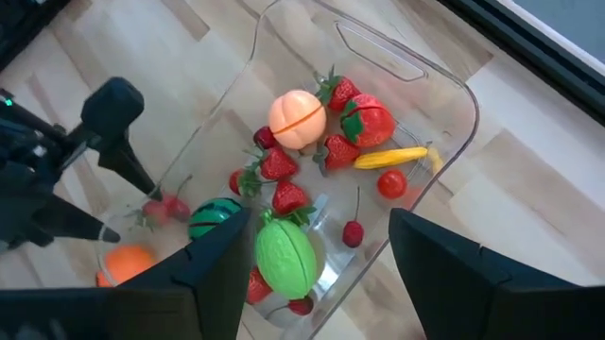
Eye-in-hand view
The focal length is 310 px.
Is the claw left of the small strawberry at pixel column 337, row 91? Yes.
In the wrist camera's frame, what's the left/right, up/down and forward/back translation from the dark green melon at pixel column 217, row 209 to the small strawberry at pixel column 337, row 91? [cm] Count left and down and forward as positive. -10.4, -10.6, 1.8
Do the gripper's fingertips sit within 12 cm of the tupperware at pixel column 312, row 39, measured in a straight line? No.
